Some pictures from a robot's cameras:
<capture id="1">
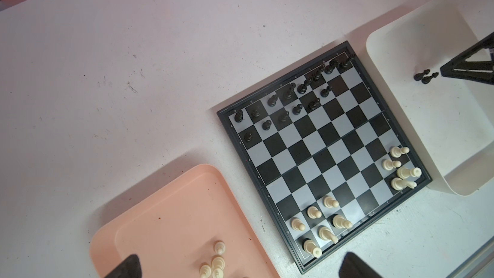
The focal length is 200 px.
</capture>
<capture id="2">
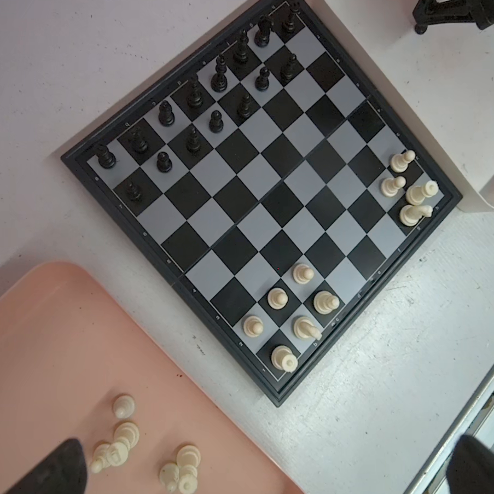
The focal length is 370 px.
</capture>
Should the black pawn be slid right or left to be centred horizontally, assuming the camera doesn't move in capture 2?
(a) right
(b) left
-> a
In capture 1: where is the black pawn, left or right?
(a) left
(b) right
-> b
